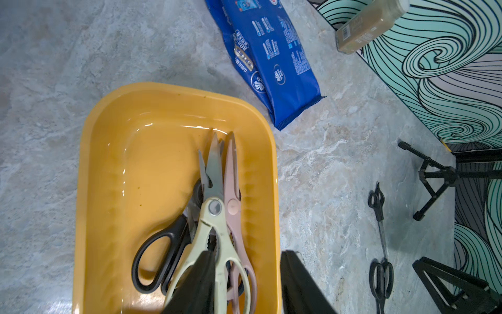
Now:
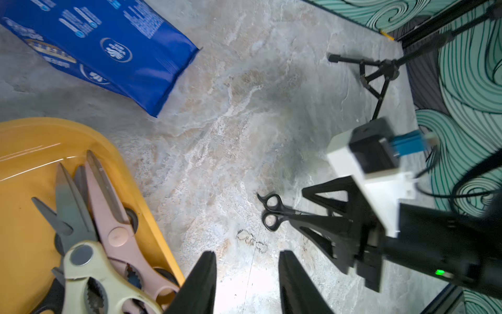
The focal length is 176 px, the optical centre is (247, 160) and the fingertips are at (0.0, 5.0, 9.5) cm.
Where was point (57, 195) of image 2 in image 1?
[209, 154]
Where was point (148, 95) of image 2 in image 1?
[281, 112]
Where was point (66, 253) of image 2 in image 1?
[206, 200]
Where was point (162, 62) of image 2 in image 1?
[298, 95]
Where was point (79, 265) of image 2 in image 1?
[211, 214]
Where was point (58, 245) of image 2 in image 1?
[196, 191]
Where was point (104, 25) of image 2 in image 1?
[279, 56]
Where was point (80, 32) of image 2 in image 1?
[269, 55]
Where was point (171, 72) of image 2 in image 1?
[299, 104]
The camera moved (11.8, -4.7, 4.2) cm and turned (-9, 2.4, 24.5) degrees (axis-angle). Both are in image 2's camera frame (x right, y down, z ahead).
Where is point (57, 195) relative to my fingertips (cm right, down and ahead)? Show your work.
Same point in image 1: (209, 154)
Lens distortion: small
Corrected for the turn = (209, 154) rotated by (9, -2.4, -24.5) degrees = (196, 145)
Parallax in x = 196 − 57 = 139 px
Pixels from centre = 196 − 247 = -51 px
Depth = (focal length × move right − pixels from centre × move ahead) / parallax = (176 × 11.8 − (-51) × 4.2) / 139 = (2076.8 − (-214.2)) / 139 = 2291 / 139 = 16.5 cm
Right of the camera ≈ -17.9 cm
Down from the camera ≈ 3.1 cm
From the fingertips = (right, down, depth) − fingertips = (-17.9, 3.1, 16.5) − (0.0, 5.0, 9.5) = (-17.9, -1.9, 7.0) cm
Would closing now pinch that exact spot? no
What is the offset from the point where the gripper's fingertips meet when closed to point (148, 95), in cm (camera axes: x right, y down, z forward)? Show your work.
Same point in image 1: (281, 112)
Lens distortion: small
Corrected for the turn = (281, 112) rotated by (9, -2.4, -24.5) degrees = (245, 73)
Parallax in x = 245 − 148 = 97 px
Pixels from centre = 245 − 247 = -2 px
Depth = (focal length × move right − pixels from centre × move ahead) / parallax = (176 × 11.8 − (-2) × 4.2) / 97 = (2076.8 − (-8.4)) / 97 = 2085.2 / 97 = 21.5 cm
Right of the camera ≈ -12.1 cm
Down from the camera ≈ -7.4 cm
From the fingertips = (right, down, depth) − fingertips = (-12.1, -7.4, 21.5) − (0.0, 5.0, 9.5) = (-12.1, -12.4, 12.0) cm
Would closing now pinch that exact spot? no
